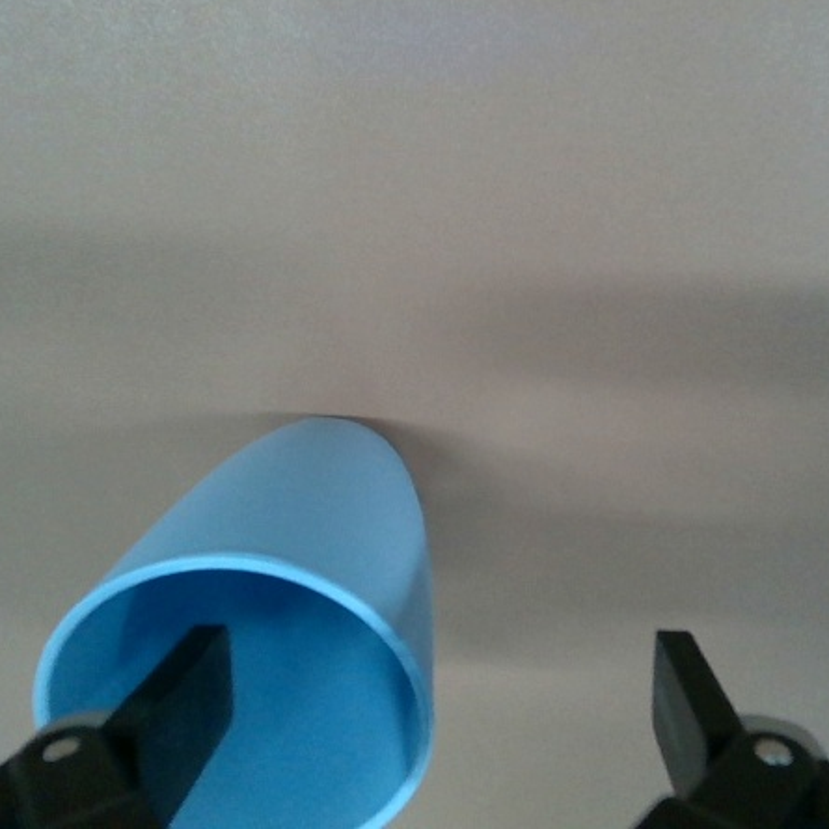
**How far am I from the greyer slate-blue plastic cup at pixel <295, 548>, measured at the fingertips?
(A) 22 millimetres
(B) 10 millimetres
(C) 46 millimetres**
(C)

